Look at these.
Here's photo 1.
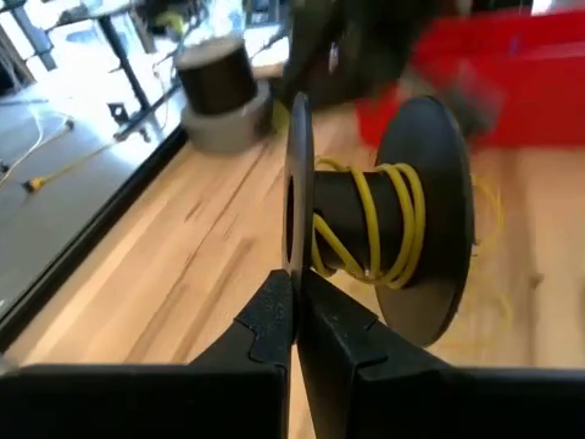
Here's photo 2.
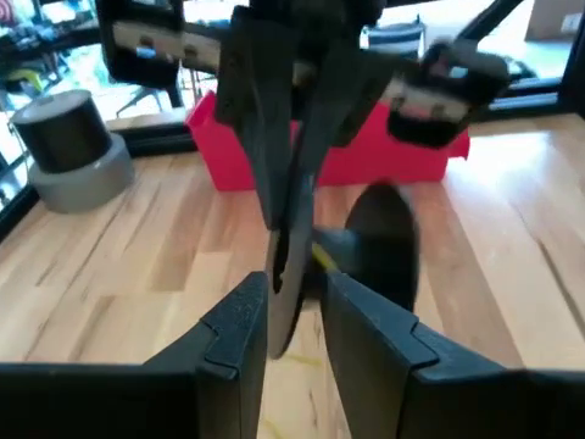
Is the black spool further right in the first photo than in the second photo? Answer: Yes
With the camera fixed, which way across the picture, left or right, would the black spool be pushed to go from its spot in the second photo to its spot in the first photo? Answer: Right
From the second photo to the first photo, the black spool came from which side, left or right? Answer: Left
